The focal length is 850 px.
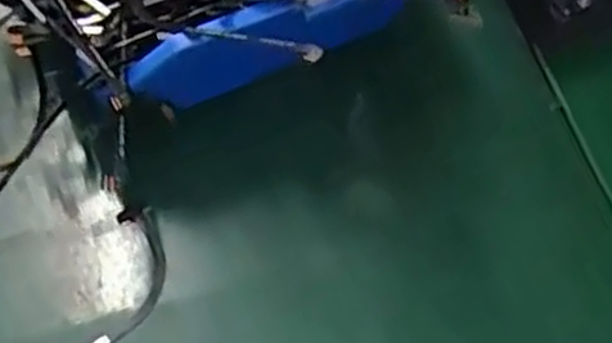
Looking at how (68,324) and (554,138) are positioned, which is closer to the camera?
(68,324)

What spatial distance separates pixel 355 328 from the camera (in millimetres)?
263

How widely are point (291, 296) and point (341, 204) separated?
3.6 centimetres

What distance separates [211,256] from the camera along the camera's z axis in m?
0.261

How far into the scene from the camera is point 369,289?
0.269m

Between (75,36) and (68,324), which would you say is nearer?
(75,36)

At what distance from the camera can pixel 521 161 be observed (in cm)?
29.1

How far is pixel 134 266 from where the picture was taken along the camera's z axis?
10.06 inches

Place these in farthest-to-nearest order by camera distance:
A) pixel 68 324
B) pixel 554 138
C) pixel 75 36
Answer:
pixel 554 138 → pixel 68 324 → pixel 75 36

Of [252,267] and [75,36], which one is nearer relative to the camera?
[75,36]

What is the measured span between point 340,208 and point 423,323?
0.150 ft

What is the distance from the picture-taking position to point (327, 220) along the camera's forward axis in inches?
10.88

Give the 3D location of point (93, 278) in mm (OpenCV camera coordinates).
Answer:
(-63, 32, 253)

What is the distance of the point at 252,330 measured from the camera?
0.835ft

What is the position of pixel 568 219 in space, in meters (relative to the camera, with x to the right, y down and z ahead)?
(0.089, 0.016, 0.285)

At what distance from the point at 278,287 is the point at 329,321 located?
1.9 centimetres

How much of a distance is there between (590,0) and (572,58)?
0.066ft

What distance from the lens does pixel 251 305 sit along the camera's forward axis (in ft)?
0.846

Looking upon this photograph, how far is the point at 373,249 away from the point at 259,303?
42 millimetres

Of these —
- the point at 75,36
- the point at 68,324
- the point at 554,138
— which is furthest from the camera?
the point at 554,138

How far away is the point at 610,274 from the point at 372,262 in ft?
0.260

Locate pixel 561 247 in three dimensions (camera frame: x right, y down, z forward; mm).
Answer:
(85, 25, 280)

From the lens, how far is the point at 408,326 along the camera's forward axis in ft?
0.871
